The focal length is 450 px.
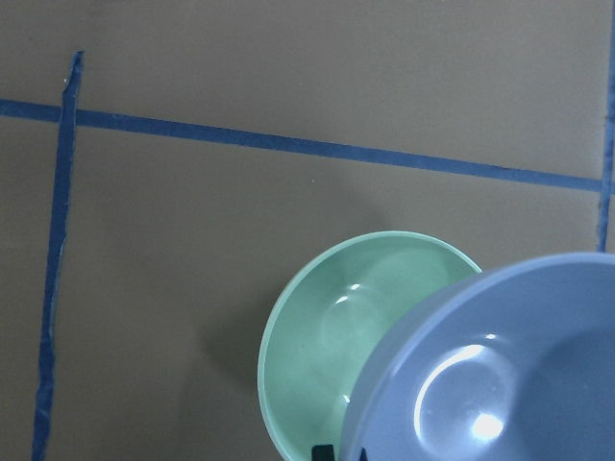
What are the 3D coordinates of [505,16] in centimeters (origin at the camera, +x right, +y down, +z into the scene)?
(14.6, -15.9, 32.6)

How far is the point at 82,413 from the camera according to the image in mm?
271

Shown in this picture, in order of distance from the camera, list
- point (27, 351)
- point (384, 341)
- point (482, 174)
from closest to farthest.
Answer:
point (384, 341) < point (27, 351) < point (482, 174)

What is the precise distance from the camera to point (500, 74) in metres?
0.326

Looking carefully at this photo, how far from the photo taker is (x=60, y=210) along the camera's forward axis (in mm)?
266

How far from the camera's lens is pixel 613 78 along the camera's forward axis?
1.139 ft

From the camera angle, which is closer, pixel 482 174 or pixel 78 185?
pixel 78 185

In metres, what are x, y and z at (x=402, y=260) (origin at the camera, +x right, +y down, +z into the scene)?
(0.058, 0.017, 0.271)

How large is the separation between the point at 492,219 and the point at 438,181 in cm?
5.1

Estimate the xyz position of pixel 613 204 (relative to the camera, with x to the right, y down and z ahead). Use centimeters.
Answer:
(24.1, -2.2, 35.0)

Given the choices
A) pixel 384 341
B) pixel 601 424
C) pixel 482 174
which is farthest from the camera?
pixel 482 174

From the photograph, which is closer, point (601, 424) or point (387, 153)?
point (601, 424)

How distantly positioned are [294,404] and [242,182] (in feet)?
0.463

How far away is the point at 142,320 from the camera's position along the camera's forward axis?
278 millimetres

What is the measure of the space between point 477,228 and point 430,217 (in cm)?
3.8

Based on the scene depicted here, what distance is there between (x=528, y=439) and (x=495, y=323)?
0.059 meters

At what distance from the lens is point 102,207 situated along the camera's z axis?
271mm

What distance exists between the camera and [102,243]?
0.892 ft

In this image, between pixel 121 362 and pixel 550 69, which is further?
pixel 550 69

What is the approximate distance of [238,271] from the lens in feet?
0.950

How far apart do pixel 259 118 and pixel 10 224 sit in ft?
0.533

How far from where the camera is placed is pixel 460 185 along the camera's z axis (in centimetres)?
32.1

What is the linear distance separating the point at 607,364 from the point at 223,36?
275mm
